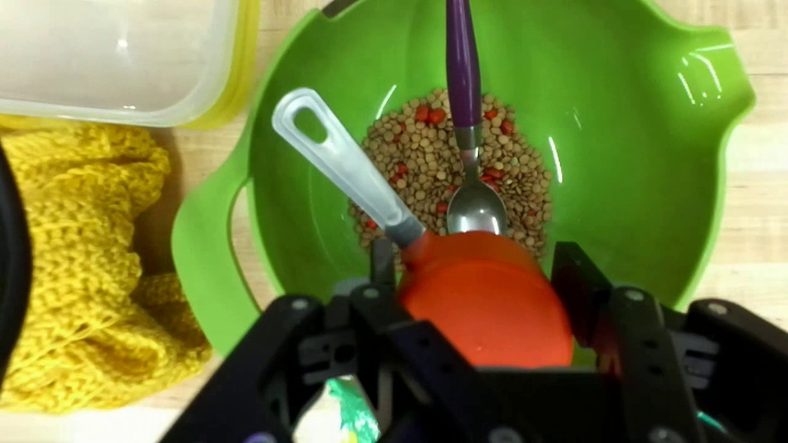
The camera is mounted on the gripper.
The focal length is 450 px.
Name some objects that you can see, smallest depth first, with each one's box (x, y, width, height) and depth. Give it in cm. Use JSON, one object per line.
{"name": "green mixing bowl", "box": [173, 0, 581, 354], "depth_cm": 21.0}
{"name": "yellow knitted cloth", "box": [0, 116, 211, 297], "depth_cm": 21.9}
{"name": "purple handled spoon", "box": [446, 0, 62, 234], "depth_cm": 23.8}
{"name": "clear plastic container", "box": [0, 0, 259, 127], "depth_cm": 27.5}

